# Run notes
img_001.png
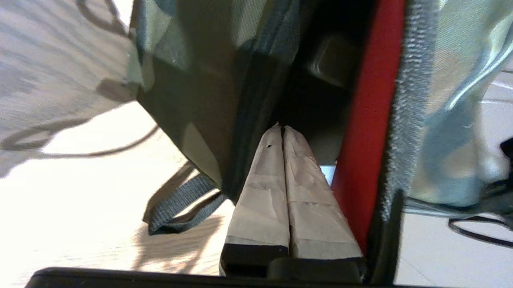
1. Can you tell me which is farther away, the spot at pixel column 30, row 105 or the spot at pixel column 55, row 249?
The spot at pixel column 55, row 249
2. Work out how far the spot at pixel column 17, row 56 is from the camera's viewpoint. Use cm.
Approx. 19.3 centimetres
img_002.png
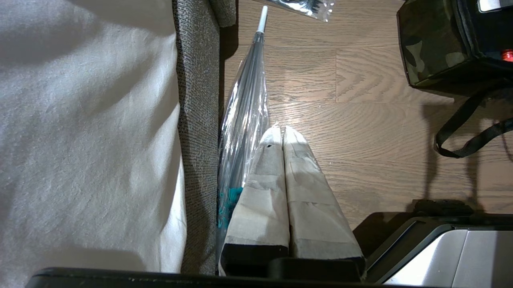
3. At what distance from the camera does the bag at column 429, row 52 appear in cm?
Approx. 51.2 centimetres
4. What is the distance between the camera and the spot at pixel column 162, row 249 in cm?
Approx. 23.7 centimetres
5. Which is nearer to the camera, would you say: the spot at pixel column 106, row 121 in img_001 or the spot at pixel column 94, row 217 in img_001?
The spot at pixel column 106, row 121 in img_001
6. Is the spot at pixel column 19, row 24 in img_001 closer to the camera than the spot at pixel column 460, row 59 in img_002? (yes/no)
Yes
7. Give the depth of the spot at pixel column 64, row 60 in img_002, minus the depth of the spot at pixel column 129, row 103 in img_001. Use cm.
-12.0 centimetres
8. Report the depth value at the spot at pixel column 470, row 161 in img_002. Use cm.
Approx. 57.9 centimetres
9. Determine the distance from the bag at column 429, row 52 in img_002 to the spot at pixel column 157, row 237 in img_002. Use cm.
Approx. 57.5 centimetres
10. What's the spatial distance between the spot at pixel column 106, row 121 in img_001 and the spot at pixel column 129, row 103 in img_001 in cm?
Approx. 2.7 centimetres
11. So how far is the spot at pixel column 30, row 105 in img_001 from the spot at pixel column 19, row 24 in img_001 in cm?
Approx. 6.0 centimetres
